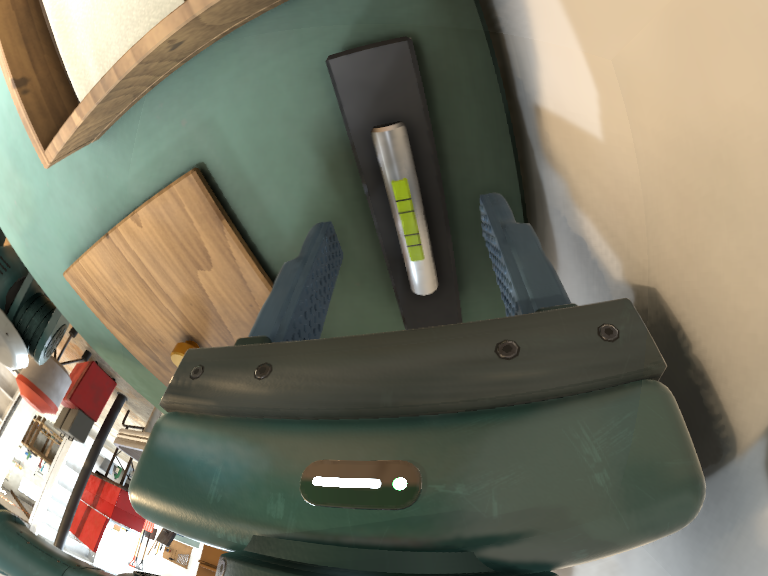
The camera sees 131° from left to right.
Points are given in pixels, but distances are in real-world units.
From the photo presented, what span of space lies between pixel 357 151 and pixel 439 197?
0.043 m

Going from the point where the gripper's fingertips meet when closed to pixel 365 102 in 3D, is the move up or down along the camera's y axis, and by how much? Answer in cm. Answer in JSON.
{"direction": "up", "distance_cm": 4.8}

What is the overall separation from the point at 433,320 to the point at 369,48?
15.0 cm

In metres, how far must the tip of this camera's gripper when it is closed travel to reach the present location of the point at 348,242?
0.062

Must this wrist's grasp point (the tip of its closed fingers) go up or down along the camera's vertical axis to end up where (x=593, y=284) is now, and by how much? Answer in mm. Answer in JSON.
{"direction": "down", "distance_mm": 27}

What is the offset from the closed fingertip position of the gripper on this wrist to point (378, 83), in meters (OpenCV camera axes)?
(-0.013, -0.054, -0.032)

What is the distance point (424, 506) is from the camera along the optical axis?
4.0 centimetres

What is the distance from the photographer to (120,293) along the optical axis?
0.234 metres

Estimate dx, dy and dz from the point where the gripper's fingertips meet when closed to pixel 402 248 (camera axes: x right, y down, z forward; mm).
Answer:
(-2, 9, 14)

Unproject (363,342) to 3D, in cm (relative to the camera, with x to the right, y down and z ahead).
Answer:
(-0.4, 1.1, 6.9)

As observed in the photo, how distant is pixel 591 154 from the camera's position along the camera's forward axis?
0.267 ft

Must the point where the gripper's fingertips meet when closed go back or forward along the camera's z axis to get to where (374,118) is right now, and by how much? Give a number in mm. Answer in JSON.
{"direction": "back", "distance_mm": 22}

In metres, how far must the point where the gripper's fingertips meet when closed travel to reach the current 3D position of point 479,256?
0.072

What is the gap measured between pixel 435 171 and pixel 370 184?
0.098 feet

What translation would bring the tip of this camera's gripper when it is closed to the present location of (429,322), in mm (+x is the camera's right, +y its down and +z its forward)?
(17, 49, 51)

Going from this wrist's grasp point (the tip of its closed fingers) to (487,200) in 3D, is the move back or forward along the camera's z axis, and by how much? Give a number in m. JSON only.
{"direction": "back", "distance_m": 0.019}

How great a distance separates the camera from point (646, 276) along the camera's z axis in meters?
0.066

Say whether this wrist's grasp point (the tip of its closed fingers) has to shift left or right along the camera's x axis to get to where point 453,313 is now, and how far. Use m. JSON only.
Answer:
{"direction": "right", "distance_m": 0.030}

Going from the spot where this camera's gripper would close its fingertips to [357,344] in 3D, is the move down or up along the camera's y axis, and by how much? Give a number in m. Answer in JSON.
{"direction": "down", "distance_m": 0.040}

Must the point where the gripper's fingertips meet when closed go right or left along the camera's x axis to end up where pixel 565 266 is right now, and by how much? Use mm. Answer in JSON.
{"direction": "right", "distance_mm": 75}
